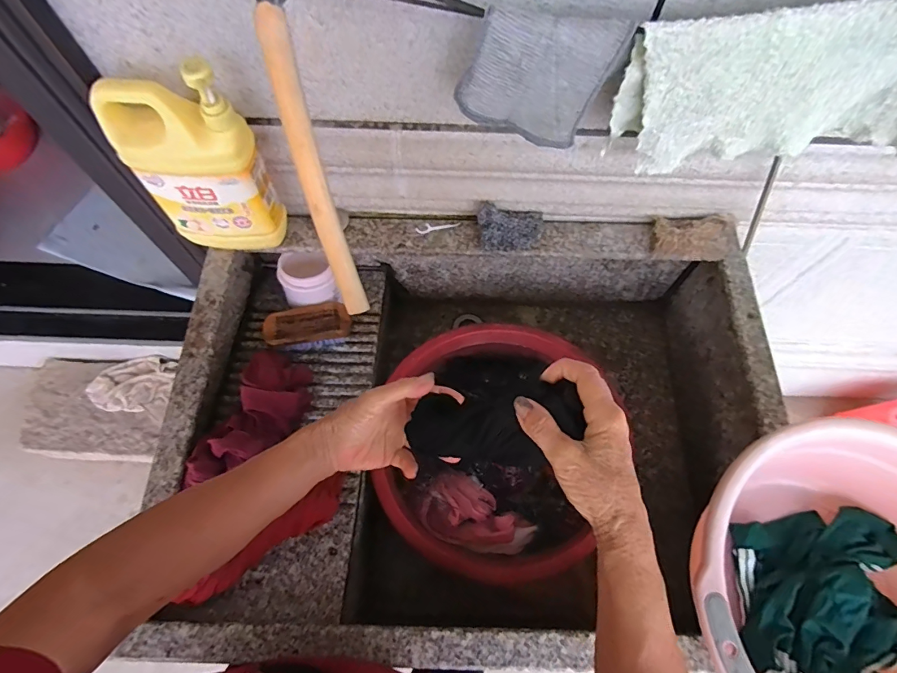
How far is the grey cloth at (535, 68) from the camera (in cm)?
41.7
